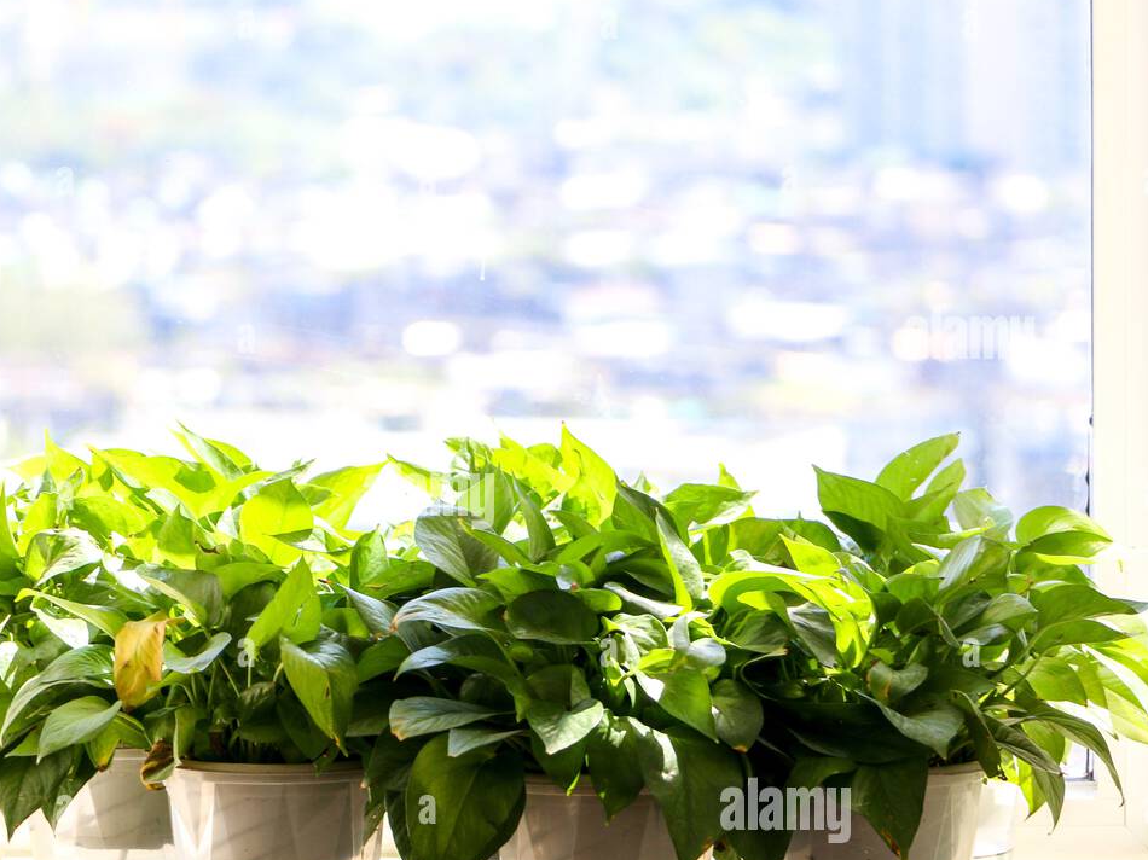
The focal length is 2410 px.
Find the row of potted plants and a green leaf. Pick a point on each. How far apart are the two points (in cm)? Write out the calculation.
Row of potted plants: at (439, 692), depth ≈ 156.4 cm
Green leaf: at (685, 786), depth ≈ 148.5 cm
Gap across the image ≈ 16.1 cm
Depth gap = 156.4 − 148.5 = 7.9 cm
Distance = √(gap across the image² + depth gap²) = √(16.1² + 7.9²) = 17.9 cm
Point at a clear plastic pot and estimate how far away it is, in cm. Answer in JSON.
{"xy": [273, 855], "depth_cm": 158.9}
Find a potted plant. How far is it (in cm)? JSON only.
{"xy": [569, 705], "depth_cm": 149.6}
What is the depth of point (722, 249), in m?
2.05
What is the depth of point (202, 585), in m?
1.55
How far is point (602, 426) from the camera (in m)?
2.05
